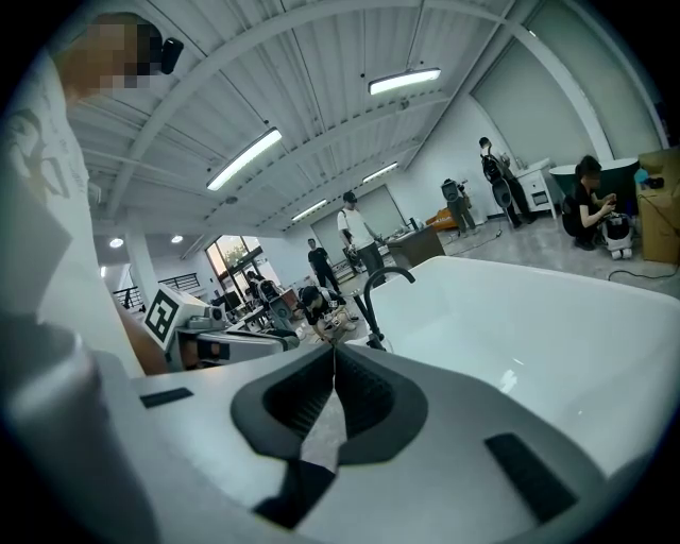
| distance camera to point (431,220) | 4.4 m |
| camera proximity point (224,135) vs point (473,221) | Point (224,135) |
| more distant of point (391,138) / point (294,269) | Point (294,269) |
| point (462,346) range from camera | 0.8 m |
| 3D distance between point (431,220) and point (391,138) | 2.6 m |
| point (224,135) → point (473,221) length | 4.6 m |
